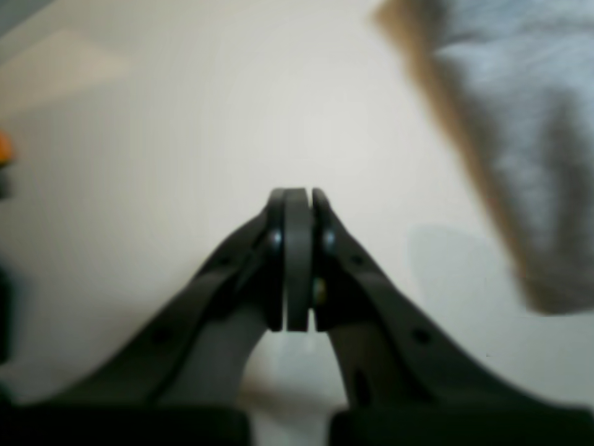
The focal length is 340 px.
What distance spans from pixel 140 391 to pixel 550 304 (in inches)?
7.71

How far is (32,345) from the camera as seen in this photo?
15.52 inches

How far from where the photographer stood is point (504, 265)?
180 millimetres

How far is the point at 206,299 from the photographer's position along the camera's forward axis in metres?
0.073

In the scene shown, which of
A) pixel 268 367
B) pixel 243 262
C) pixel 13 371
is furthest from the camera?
pixel 13 371

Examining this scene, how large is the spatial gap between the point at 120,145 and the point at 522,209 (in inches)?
12.01

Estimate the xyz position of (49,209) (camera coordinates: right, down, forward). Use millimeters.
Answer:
(-260, -15, 350)

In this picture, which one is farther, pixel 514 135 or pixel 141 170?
pixel 141 170

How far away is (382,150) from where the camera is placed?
20.1 cm

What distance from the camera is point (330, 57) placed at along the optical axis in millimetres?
208

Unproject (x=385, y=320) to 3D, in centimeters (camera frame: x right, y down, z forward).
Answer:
(1.8, 1.9, 6.7)

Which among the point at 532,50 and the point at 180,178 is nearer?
the point at 532,50

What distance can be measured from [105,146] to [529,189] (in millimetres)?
325

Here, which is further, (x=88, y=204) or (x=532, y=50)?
(x=88, y=204)

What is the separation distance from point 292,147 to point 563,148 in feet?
0.484

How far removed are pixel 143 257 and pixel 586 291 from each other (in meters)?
0.313

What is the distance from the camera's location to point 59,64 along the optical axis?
0.318 meters

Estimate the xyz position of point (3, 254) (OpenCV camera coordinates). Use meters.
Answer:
(-0.353, 0.038, 0.398)

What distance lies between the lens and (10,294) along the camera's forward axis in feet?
1.309

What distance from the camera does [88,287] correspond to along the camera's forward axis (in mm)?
341

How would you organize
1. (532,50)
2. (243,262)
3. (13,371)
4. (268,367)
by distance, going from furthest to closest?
(13,371), (268,367), (532,50), (243,262)

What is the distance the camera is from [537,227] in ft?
0.558

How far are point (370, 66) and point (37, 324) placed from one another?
446mm
